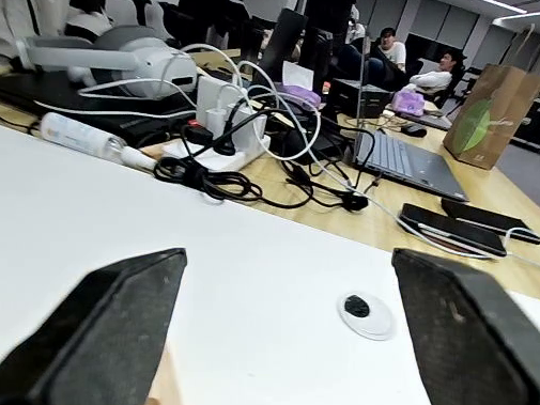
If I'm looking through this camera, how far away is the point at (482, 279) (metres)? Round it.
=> 0.06
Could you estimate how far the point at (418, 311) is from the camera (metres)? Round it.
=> 0.08
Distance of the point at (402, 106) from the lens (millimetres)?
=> 1453
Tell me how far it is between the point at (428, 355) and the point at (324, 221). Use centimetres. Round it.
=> 39
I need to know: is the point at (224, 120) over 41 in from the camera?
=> Nope
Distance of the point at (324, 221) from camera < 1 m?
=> Yep
